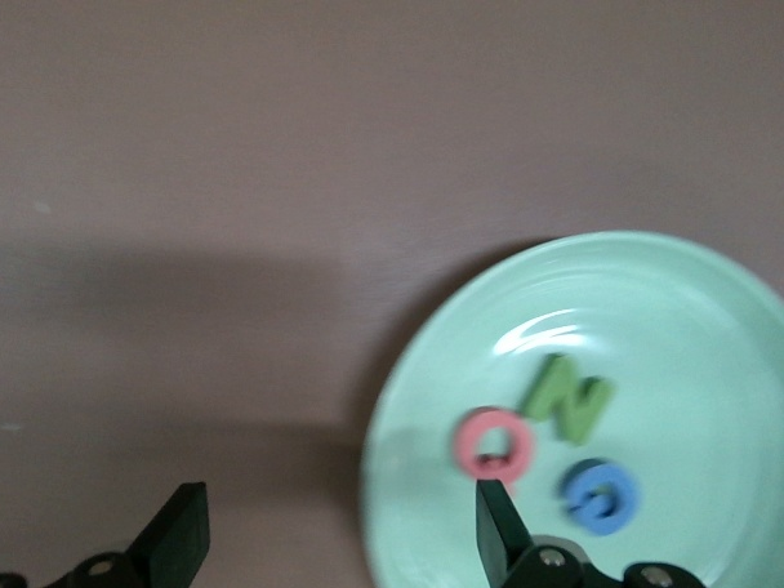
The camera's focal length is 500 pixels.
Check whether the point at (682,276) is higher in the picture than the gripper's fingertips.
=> Yes.
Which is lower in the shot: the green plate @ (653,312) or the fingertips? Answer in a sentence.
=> The fingertips are lower in the shot.
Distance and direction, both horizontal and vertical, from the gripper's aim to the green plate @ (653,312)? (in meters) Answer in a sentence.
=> Shift it 0.13m right and 0.05m up.
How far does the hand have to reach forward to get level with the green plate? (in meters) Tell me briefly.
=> Around 0.05m to go.
